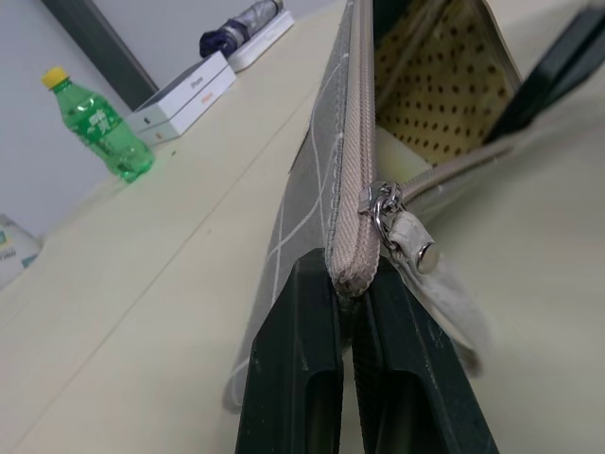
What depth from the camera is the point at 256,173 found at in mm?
328

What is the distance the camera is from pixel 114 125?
1.551ft

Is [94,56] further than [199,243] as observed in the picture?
Yes

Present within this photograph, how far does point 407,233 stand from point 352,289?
1.5 centimetres

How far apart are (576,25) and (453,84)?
66 mm

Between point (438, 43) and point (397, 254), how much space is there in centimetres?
15.2

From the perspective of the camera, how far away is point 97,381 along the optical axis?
228 millimetres

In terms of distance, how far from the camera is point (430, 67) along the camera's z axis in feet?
0.627

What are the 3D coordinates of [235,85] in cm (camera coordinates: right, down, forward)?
(-10.5, -22.8, 59.3)

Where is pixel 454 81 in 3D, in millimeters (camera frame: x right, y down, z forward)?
(75, -72, 183)

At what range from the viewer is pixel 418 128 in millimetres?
206

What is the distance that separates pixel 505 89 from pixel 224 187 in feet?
0.789

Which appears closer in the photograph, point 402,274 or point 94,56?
point 402,274

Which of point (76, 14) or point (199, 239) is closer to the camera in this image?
point (199, 239)

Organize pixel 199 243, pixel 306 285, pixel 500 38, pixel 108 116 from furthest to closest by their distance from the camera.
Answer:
pixel 108 116
pixel 199 243
pixel 500 38
pixel 306 285

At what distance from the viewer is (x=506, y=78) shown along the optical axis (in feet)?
0.539

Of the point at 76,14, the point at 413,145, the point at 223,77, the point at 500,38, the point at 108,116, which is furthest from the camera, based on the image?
the point at 76,14

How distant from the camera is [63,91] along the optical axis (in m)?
0.447

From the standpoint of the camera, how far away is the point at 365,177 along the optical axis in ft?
0.272

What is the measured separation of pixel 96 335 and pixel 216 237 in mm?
111

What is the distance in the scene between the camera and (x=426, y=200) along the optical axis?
0.100 metres

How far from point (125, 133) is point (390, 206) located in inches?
19.37

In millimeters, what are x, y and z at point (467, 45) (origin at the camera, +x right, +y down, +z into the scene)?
(77, -86, 173)
